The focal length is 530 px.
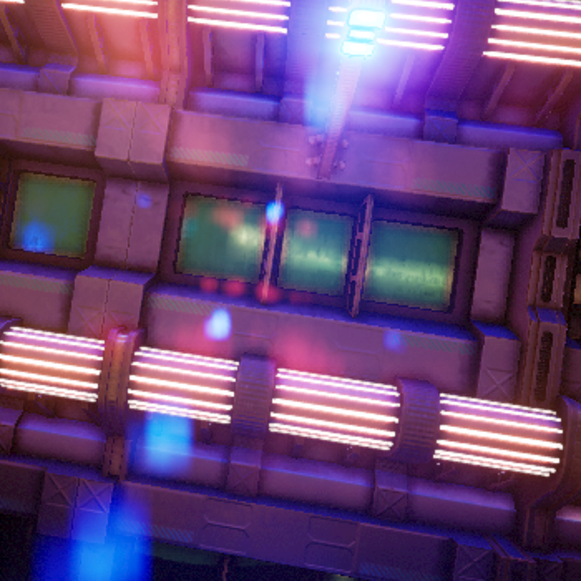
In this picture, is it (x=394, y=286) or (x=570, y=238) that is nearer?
(x=570, y=238)

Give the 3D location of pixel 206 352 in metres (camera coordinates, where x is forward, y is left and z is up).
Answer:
(6.61, 1.07, -0.76)

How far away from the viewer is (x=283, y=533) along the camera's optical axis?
6664mm

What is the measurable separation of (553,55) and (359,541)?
242 inches

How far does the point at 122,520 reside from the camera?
21.7 ft

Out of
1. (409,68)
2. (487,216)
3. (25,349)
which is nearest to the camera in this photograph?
(25,349)

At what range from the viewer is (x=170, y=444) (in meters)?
6.99

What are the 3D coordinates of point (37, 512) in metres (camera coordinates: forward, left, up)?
(6.61, 3.20, -2.76)

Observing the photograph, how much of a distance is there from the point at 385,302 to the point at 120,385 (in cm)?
358

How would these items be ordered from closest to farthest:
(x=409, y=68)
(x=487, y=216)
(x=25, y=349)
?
(x=25, y=349), (x=409, y=68), (x=487, y=216)

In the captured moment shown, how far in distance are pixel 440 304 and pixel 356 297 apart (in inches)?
52.7

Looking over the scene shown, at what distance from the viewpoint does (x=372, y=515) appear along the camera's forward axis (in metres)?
6.86

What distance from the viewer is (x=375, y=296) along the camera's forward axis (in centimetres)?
734

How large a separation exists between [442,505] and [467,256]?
10.4ft

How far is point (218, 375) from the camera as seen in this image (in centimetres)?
607

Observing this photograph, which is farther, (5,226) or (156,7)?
(5,226)

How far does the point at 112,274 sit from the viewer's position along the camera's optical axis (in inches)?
261

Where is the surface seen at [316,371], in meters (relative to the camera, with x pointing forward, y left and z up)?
(6.63, -0.29, -0.97)

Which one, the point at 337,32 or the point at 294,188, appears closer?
the point at 337,32

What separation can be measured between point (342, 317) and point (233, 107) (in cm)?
309

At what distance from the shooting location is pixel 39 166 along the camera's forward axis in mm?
7051

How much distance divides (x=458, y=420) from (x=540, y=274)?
198cm

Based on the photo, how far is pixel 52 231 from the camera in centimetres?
725
